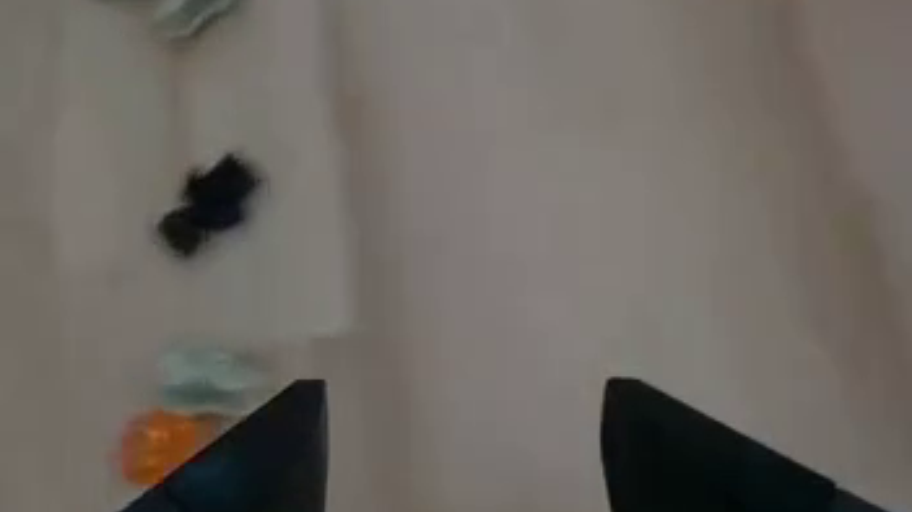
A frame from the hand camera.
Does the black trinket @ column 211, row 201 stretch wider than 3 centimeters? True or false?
False
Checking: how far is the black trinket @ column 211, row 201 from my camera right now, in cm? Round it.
25
